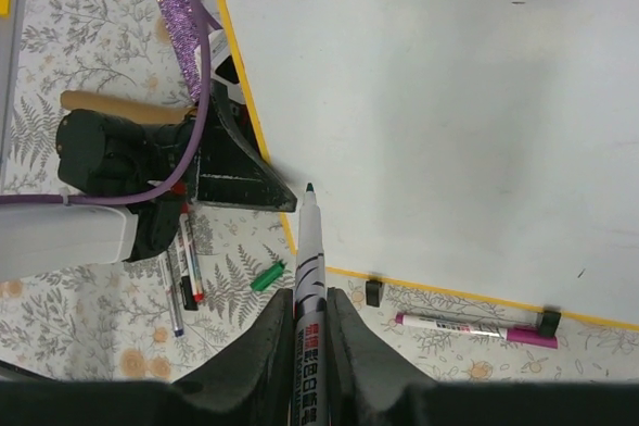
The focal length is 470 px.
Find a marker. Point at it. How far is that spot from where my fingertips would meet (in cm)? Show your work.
Where the fingertips would meet: pixel (310, 300), depth: about 14.9 cm
Marker: pixel (523, 335), depth: about 41.1 cm
Forward = object depth - fingertip depth = 41.1 - 14.9 = 26.2 cm
Right of the fingertips: about 18.6 cm
Down from the fingertips: about 6.3 cm
Total distance = sqrt(forward^2 + right^2 + down^2) = sqrt(26.2^2 + 18.6^2 + 6.3^2) = 32.7 cm
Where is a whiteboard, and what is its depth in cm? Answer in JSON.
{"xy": [516, 117], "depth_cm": 27.4}
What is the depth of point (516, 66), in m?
0.252
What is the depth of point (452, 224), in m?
0.355
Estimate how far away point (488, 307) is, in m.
0.429
